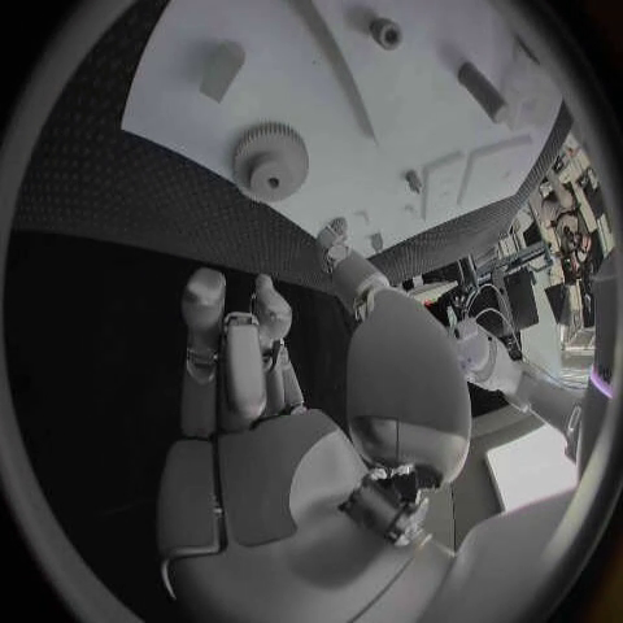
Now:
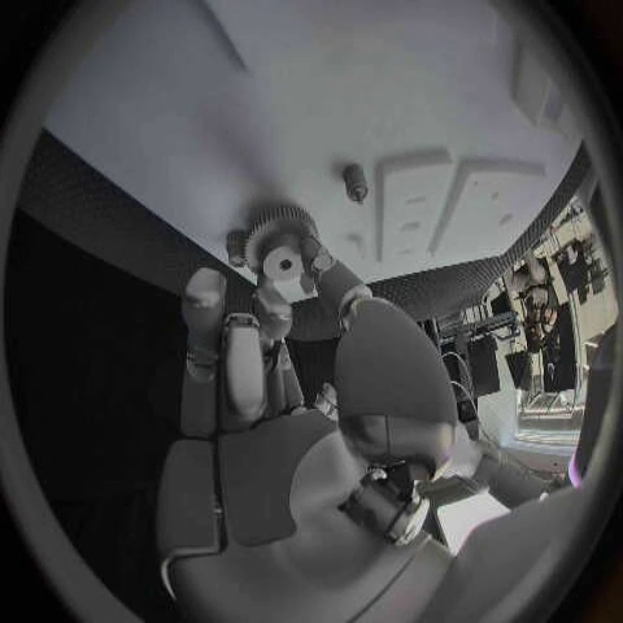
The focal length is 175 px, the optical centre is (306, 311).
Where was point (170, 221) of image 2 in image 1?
[293, 218]
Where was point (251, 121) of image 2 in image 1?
[364, 158]
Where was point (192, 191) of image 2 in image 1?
[318, 197]
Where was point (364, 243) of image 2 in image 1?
[414, 210]
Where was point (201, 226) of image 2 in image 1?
[315, 218]
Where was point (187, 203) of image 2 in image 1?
[311, 204]
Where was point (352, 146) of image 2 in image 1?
[412, 162]
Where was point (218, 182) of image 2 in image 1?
[337, 190]
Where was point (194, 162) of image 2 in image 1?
[325, 180]
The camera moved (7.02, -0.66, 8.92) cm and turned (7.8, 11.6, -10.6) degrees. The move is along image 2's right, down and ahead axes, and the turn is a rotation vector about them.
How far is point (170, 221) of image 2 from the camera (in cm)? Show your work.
Match in image 1: (293, 218)
Lens distortion: too large to triangulate
Estimated depth ≈ 11.1 cm
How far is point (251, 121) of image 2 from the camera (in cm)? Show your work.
Match in image 1: (364, 158)
Lens distortion: too large to triangulate
Estimated depth ≈ 6.6 cm
